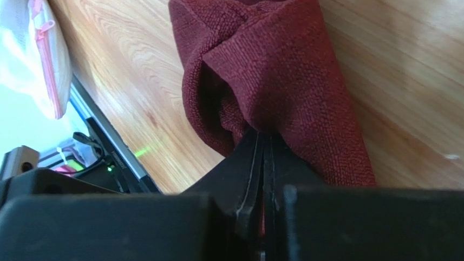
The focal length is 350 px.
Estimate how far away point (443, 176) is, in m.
0.107
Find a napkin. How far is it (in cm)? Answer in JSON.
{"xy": [279, 58], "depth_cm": 10.2}
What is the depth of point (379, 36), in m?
0.105
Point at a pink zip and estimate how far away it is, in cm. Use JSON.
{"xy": [47, 62], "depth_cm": 38.6}
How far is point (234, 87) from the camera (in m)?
0.115
